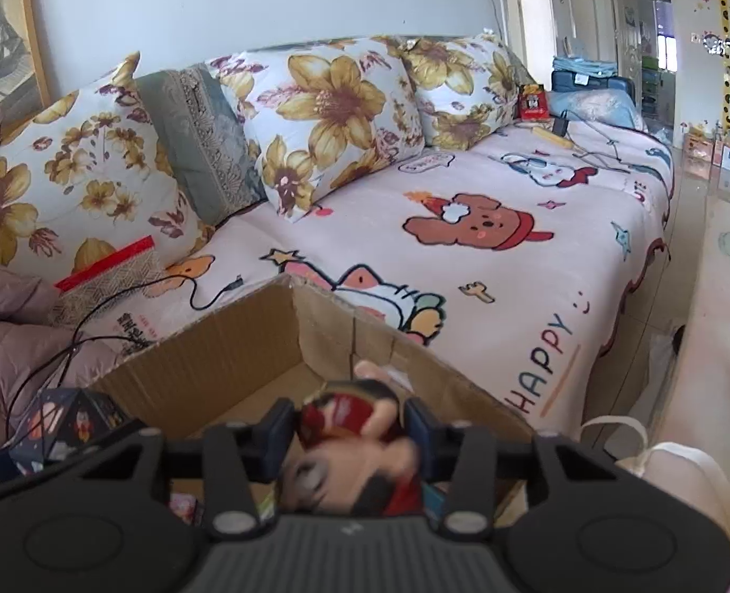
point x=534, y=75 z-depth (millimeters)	2118
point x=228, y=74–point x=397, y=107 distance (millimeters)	386
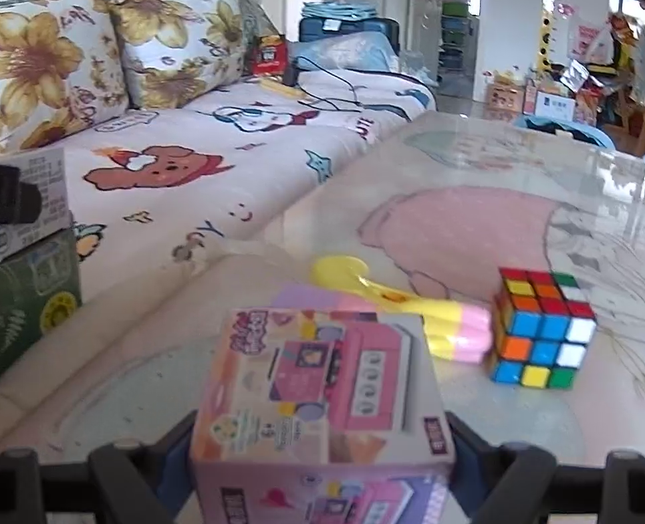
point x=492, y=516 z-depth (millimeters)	64
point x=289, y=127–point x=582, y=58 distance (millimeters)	3154
